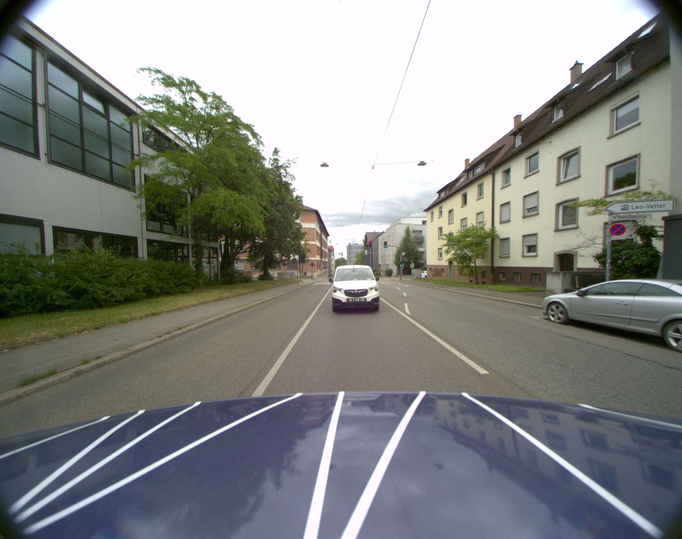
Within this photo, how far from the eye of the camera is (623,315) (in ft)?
17.8

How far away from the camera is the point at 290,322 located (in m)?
8.07

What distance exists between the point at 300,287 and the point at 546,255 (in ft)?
65.6

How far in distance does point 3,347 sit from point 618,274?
18.2 m

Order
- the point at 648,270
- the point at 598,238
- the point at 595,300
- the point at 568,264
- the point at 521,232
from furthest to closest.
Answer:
the point at 521,232
the point at 568,264
the point at 598,238
the point at 648,270
the point at 595,300

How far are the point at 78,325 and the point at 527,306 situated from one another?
1621 cm

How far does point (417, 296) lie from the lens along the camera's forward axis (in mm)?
15540

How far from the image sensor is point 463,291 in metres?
18.6

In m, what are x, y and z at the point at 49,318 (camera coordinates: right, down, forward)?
(-9.55, 1.50, 7.82)

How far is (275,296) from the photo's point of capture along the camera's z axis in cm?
1535

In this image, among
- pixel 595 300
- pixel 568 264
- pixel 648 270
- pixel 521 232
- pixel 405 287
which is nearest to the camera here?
pixel 595 300

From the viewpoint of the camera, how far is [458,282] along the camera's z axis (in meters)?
26.6

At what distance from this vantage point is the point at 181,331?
672 cm

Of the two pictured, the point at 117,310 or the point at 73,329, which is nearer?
the point at 73,329

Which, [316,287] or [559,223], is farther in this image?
[316,287]

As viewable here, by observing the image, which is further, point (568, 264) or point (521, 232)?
point (521, 232)

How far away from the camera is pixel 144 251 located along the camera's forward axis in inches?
591

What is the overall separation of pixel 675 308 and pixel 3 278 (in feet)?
55.2

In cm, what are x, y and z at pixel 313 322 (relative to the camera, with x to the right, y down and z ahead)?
(-95, 166, 796)

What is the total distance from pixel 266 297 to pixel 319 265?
159ft

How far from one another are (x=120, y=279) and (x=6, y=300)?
2.84 m

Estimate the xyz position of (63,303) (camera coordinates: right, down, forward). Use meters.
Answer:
(-9.42, 1.04, 8.10)

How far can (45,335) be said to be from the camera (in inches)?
223
